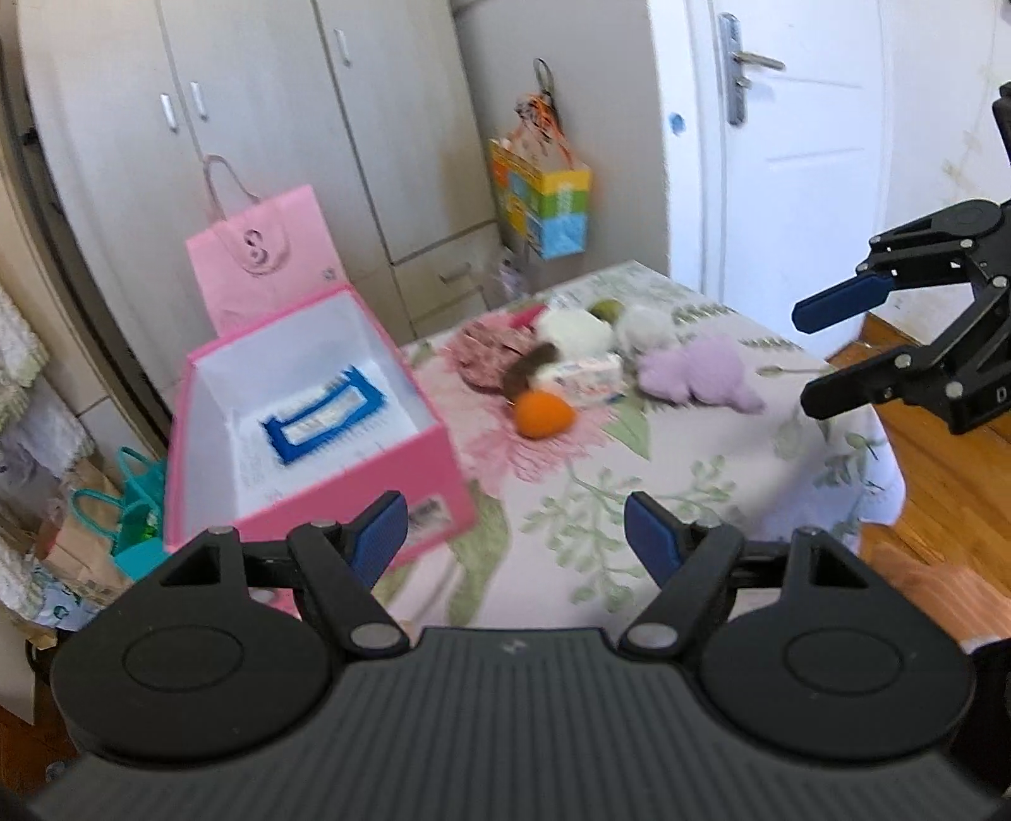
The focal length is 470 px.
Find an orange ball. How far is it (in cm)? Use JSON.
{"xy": [543, 414], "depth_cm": 39.7}
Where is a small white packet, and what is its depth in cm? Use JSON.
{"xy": [584, 375], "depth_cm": 41.5}
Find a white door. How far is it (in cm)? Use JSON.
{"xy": [796, 146], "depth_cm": 79.0}
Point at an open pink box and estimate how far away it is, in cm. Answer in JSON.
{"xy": [363, 476], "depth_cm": 26.7}
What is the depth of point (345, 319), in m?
0.498
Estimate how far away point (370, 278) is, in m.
1.166
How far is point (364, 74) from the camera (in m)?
0.895
